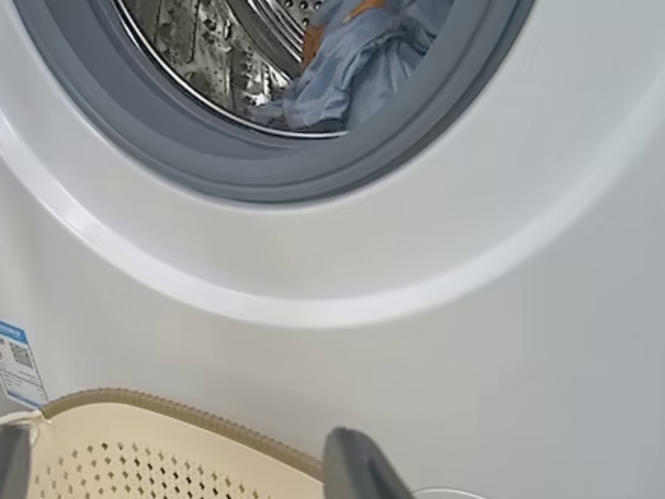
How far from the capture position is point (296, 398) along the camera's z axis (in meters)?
0.498

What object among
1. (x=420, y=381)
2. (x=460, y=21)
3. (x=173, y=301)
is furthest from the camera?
(x=173, y=301)

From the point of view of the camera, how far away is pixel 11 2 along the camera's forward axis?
461mm

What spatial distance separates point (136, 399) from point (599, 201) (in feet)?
1.104

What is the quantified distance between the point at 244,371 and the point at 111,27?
0.834 ft

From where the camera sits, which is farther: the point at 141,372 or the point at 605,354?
the point at 141,372

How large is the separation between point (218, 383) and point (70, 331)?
0.147 m

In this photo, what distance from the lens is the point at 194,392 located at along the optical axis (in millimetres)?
545

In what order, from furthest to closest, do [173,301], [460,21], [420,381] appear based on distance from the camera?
1. [173,301]
2. [420,381]
3. [460,21]

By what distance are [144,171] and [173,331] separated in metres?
0.118

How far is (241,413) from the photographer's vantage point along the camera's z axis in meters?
0.532

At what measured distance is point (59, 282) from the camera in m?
0.554

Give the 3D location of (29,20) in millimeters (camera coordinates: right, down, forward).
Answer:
(-192, -149, 462)

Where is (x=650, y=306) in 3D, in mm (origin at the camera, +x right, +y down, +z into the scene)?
(139, 27, 369)

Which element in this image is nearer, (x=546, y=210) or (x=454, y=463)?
(x=546, y=210)

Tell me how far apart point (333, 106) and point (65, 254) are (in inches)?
8.64

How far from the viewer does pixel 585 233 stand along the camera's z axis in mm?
365

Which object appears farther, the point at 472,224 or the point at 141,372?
the point at 141,372

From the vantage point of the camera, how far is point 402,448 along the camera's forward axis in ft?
1.560

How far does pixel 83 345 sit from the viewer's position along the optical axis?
58.6cm

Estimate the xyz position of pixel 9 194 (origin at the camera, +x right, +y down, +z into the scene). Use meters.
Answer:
(-0.238, -0.043, 0.526)

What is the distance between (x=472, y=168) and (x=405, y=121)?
0.040 m

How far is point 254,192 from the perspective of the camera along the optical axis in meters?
0.454
